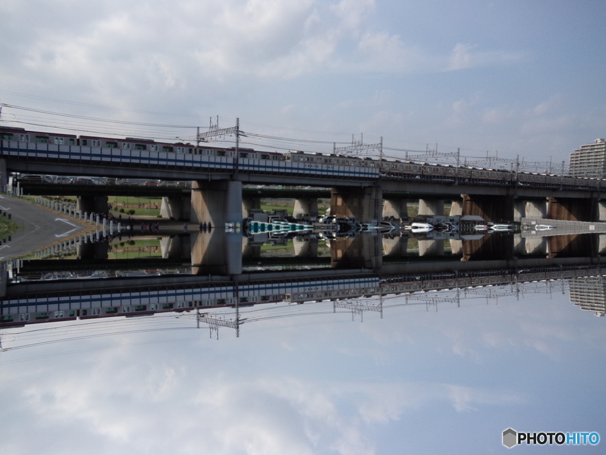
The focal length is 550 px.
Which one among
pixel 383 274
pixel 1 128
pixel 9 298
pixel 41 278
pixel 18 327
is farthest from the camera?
pixel 1 128

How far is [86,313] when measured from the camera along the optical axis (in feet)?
58.4

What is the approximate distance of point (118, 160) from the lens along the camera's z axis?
5703cm

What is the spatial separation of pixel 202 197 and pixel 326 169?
17.4 m

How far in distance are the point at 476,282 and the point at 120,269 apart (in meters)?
18.1

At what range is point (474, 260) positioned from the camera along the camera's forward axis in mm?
37969

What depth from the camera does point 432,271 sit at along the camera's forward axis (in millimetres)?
33000

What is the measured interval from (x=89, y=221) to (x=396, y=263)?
142 feet

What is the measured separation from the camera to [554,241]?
61.9 meters

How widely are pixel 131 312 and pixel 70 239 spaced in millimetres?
30482

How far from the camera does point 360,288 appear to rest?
25.2 metres

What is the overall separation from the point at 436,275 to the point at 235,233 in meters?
34.2

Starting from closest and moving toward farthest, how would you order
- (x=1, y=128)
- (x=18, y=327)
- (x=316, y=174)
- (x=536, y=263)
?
1. (x=18, y=327)
2. (x=536, y=263)
3. (x=1, y=128)
4. (x=316, y=174)

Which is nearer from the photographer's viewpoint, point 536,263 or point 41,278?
point 41,278

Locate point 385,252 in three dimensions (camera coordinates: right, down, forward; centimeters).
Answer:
(669, 204, 4444)

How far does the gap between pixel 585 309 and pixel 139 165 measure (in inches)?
1981

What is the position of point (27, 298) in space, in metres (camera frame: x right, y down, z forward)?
(-9.29, 2.39, 18.48)

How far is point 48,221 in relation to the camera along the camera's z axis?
5397 cm

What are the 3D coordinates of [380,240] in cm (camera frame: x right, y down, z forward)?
(789, 130, 5597)

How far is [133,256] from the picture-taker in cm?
3559

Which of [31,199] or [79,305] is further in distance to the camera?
[31,199]

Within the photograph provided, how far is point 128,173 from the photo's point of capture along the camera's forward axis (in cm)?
5988

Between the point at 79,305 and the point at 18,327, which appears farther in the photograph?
the point at 79,305
